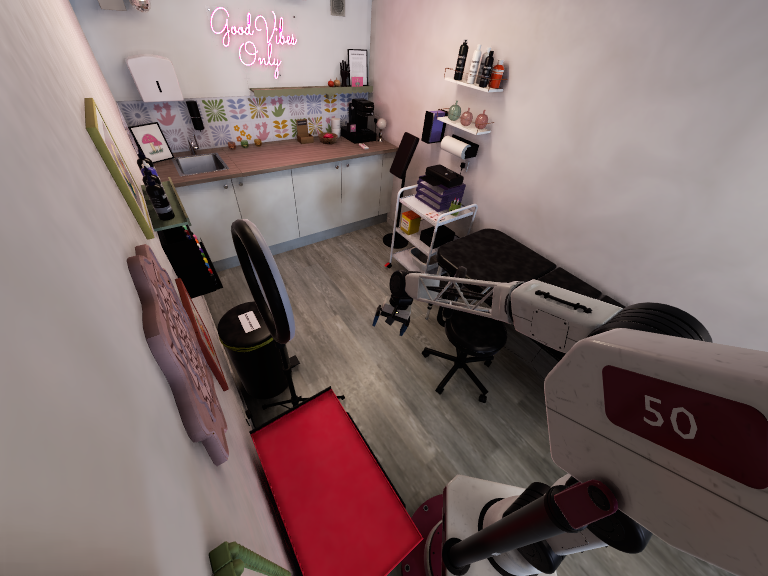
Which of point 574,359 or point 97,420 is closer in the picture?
point 97,420

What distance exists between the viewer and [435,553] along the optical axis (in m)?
1.341

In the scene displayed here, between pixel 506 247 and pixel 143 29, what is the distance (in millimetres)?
2934

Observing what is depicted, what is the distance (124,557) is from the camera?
0.180 meters

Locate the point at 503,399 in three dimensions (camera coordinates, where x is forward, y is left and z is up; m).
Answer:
(2.092, -0.845, -0.788)

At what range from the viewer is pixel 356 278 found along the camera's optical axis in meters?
2.896

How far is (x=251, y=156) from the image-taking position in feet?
8.447

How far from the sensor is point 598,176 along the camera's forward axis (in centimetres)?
174.1

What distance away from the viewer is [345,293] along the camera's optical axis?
273.2cm

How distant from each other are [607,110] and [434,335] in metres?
1.789

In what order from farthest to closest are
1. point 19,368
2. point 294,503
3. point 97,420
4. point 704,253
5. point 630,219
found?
point 630,219
point 704,253
point 294,503
point 97,420
point 19,368

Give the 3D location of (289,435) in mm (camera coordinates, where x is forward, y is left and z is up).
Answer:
(1109, 354, -553)

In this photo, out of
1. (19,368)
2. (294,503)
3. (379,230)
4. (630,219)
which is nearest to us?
(19,368)

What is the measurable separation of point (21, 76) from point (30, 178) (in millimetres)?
222

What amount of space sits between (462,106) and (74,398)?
2706 millimetres

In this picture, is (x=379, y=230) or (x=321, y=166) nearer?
(x=321, y=166)

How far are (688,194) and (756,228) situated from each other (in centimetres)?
29.0

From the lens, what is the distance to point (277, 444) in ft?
3.555

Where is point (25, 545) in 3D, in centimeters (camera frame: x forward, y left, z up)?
(12.3, 14.9, -10.7)

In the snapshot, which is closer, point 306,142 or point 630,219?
point 630,219

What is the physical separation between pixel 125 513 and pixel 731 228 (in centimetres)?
220.1

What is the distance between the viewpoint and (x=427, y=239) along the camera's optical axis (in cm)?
255.5

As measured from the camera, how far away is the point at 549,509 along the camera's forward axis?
0.458m
